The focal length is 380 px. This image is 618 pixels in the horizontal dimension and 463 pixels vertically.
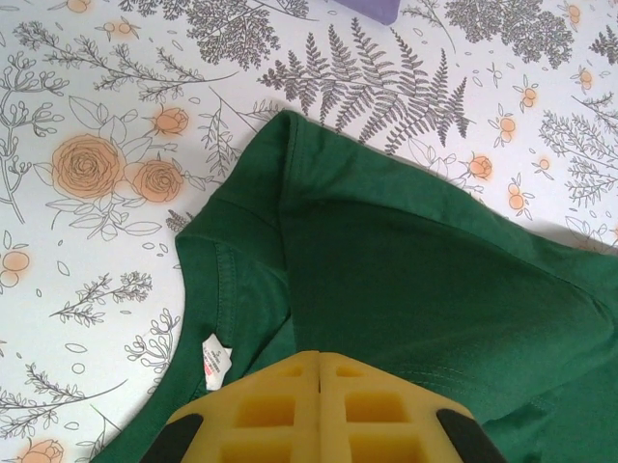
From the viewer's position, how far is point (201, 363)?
0.220 m

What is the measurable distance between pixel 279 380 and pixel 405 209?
19.3 centimetres

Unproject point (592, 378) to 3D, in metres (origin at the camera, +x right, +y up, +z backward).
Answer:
(0.208, -0.109, -0.276)

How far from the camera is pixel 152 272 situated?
0.731 feet

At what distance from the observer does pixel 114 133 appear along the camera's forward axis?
228mm

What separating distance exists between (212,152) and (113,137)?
0.196 feet

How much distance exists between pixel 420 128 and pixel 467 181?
53mm

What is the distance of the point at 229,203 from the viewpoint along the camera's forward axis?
22.6cm

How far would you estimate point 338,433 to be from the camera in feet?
0.188

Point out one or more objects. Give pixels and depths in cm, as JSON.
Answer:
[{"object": "white label", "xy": [214, 361], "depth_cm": 22.1}]

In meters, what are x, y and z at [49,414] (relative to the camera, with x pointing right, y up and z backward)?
(-0.143, -0.099, -0.202)

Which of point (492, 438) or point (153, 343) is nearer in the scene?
point (153, 343)

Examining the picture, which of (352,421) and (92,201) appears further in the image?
(92,201)

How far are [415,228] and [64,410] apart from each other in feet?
0.758

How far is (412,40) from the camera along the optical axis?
28.3 cm

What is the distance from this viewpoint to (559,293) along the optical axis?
235 millimetres

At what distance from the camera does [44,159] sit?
0.218 metres

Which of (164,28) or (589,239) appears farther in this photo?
(589,239)
